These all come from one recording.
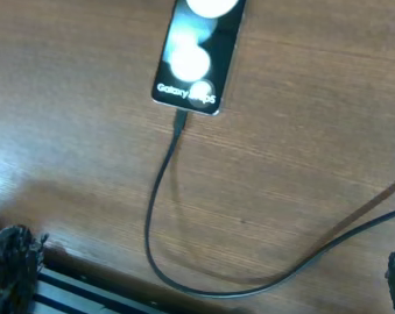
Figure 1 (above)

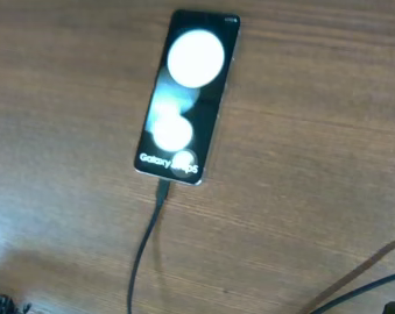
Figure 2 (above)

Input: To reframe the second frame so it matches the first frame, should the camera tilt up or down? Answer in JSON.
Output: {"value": "down"}
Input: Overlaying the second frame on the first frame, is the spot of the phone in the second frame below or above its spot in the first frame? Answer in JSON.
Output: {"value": "below"}
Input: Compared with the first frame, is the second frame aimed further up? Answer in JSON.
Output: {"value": "yes"}
